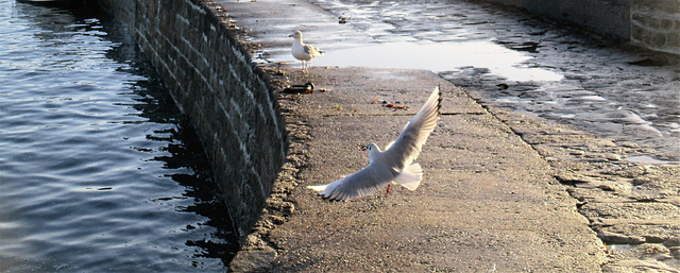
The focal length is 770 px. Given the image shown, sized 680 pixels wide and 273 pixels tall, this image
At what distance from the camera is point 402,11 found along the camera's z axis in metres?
14.5

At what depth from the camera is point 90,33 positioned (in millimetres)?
21281

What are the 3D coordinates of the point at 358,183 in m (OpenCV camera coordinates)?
(0.11, 0.27, 4.50)

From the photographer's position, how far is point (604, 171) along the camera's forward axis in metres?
5.78

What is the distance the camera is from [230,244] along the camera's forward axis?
8.46 m

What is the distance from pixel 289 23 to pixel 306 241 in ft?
27.7

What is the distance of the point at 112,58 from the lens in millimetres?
17781

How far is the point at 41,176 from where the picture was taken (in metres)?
10.5

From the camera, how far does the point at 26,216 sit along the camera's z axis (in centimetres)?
923

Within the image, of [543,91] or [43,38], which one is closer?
[543,91]

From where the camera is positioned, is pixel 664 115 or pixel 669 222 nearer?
pixel 669 222

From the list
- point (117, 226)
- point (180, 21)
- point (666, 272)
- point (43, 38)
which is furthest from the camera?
point (43, 38)

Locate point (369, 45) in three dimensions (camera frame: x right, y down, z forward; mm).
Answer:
(423, -1323, 11117)

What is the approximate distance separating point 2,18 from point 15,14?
0.72 metres

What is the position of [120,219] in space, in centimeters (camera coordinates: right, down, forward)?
(-261, 99, 913)

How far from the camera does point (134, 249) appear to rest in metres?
8.31

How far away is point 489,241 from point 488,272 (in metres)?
0.46

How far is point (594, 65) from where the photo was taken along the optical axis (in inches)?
375

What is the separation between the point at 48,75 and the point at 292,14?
19.1 feet

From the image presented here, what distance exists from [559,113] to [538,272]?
366cm

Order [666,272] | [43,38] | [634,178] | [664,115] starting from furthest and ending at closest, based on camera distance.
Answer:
1. [43,38]
2. [664,115]
3. [634,178]
4. [666,272]

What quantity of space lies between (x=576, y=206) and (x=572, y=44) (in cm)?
616
